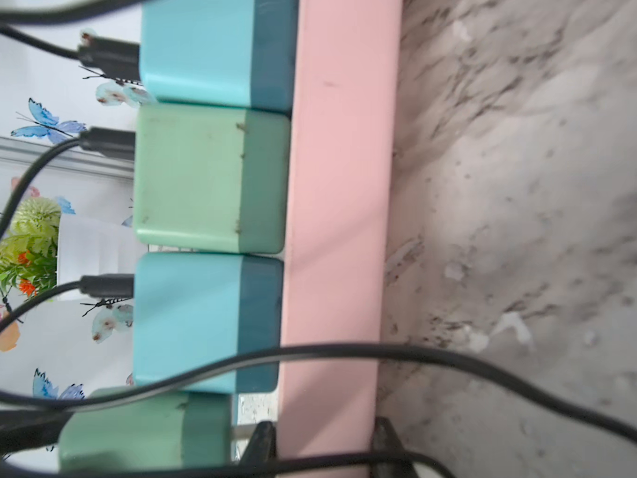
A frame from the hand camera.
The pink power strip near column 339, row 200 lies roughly 7 cm from the fingertips.
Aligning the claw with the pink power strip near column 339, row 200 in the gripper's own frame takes 1 cm right and 7 cm up.
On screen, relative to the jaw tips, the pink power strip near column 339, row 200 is higher.
